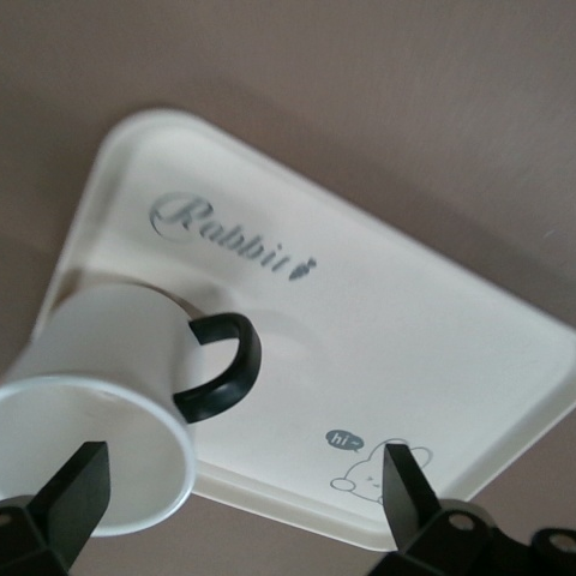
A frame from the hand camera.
Find the distance between the white mug at (x=91, y=409) and the camera. Answer in mm. Tell me briefly.
Answer: Roughly 258 mm from the viewpoint.
Is the white mug at (x=91, y=409) to the gripper's left or to its right? Tell me briefly.
Answer: For the white mug at (x=91, y=409), it's left.
